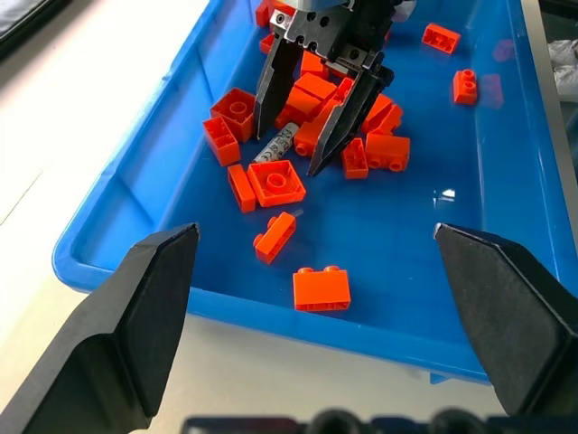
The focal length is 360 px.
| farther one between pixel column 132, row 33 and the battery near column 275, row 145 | pixel column 132, row 33 |
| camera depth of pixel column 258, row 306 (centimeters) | 13.6 |
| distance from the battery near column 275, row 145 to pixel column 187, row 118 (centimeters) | 5.9 |
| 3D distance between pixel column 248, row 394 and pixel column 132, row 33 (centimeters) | 31.3 |
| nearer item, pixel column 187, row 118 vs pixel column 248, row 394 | pixel column 248, row 394 |
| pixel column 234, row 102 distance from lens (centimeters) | 25.4 |
